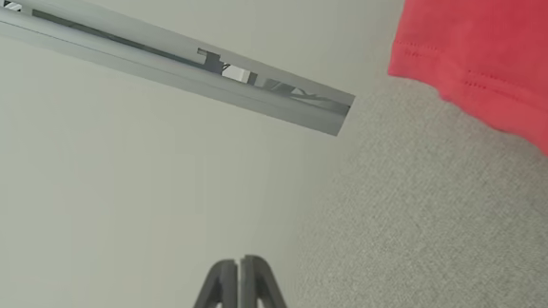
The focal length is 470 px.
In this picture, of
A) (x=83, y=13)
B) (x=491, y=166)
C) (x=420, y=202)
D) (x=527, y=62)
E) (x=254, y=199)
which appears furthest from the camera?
(x=254, y=199)

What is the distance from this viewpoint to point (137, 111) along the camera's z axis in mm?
757

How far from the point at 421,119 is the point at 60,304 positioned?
0.819 metres

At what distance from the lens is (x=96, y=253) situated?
2.734 feet

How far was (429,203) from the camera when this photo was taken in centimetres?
27.0

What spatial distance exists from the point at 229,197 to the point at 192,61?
0.236 meters

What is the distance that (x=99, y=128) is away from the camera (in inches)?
29.86

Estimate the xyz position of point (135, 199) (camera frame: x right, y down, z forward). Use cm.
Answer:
(-24.4, 7.7, 80.7)

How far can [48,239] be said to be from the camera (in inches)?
31.97

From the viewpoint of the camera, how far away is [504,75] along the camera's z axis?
0.205 m

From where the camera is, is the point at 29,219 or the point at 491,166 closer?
the point at 491,166

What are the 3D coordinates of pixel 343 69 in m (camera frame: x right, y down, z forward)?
(0.106, -0.129, 0.767)

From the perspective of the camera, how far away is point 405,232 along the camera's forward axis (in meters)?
0.281

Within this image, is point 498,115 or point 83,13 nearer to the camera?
point 498,115

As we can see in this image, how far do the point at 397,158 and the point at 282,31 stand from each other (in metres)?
0.469

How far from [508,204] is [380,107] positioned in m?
0.164

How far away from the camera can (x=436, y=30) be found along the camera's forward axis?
250mm

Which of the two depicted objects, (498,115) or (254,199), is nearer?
(498,115)

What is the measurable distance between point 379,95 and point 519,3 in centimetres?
17.8

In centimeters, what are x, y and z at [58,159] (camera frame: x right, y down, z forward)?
(-36.1, 0.7, 76.6)

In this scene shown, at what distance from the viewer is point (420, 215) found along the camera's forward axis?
27.5 centimetres

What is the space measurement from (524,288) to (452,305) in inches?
1.61

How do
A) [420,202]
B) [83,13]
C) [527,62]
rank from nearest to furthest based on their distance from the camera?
[527,62] < [420,202] < [83,13]
